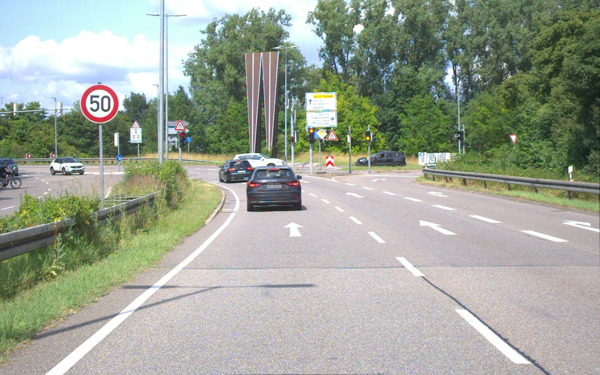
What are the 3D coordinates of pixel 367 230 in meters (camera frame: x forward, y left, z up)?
(23.79, -1.56, -1.03)

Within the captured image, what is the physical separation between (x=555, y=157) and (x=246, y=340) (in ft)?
133

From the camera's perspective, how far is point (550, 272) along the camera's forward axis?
15.0 metres

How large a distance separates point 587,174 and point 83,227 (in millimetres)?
25005

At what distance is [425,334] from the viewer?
9.73 metres

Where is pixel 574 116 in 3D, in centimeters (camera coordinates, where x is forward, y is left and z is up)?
(4849, -1254, 304)

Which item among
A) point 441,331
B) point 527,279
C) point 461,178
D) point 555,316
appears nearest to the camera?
point 441,331

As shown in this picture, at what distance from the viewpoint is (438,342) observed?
364 inches

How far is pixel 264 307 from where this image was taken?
1145 cm

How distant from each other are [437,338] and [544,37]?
58.5m

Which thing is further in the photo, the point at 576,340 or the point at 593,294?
the point at 593,294

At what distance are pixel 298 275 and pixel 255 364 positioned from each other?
658 cm

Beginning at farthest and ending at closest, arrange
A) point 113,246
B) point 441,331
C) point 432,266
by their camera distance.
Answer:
1. point 113,246
2. point 432,266
3. point 441,331

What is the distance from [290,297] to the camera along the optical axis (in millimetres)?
12313

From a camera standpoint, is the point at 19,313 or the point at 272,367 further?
the point at 19,313

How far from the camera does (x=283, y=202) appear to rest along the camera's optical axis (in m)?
32.6

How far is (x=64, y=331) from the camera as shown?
981cm

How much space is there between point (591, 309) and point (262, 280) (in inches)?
180

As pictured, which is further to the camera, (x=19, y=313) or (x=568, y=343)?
(x=19, y=313)

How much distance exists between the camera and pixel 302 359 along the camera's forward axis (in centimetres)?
847

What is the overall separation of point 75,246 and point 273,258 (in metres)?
3.65

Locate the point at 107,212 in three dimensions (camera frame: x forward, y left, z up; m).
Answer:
(17.14, 3.04, -0.47)

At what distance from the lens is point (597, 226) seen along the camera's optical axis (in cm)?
2503
